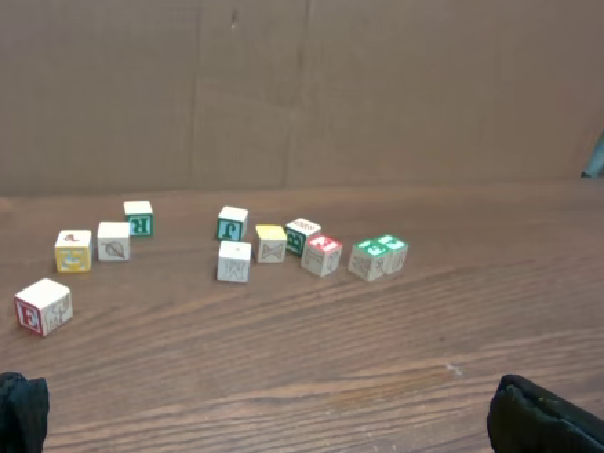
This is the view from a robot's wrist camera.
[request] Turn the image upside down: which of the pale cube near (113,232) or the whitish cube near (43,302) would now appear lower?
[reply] the pale cube
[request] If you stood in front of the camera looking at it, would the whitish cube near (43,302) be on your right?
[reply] yes
